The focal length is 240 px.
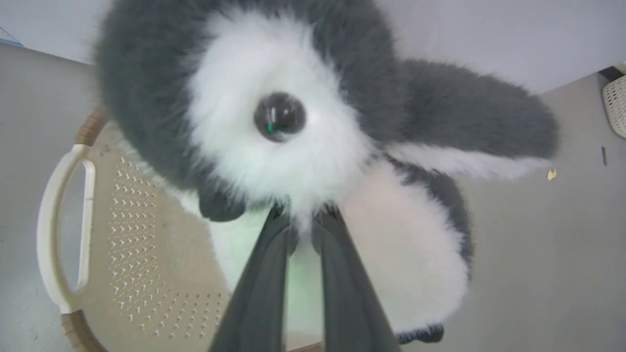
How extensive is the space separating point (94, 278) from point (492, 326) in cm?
60.5

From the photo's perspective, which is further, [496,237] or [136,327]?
[496,237]

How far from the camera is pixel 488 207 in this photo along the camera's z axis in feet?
1.62

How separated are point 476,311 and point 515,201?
26.6 centimetres

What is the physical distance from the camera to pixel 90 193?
0.18 m

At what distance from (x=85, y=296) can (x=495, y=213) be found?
0.64m

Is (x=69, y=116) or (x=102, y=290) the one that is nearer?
(x=102, y=290)

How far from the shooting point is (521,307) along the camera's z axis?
459mm

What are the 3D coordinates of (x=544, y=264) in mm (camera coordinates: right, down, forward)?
(525, 214, 509)

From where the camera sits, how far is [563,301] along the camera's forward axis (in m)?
0.50

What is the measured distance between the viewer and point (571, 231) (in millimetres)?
567

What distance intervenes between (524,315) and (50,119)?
34.46 inches

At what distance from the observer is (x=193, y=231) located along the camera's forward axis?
32.1 cm

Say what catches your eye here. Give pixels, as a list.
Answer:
- basket (61,234)
- penguin (279,117)

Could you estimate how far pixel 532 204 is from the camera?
1.766 feet

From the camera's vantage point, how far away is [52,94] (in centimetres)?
31.0

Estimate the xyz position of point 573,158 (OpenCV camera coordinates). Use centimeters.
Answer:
(73.5, -3.1, 62.8)

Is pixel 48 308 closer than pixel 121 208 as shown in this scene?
No
